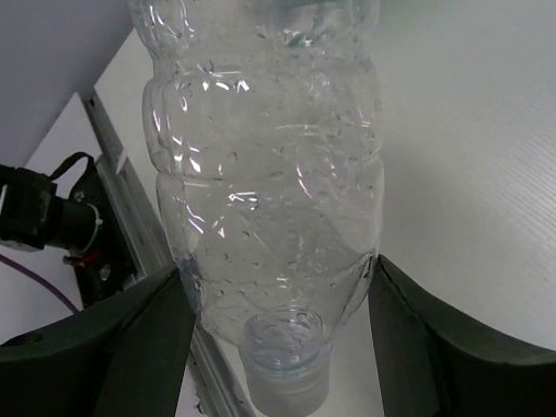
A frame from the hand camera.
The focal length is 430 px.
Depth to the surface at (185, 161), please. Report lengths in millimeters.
122 mm
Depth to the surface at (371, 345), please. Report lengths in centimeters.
31.2 cm
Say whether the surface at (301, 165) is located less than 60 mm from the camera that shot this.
no
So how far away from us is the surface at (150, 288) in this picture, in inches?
4.3 in
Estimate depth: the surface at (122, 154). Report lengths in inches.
24.1 in
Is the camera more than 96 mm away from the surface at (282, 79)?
yes
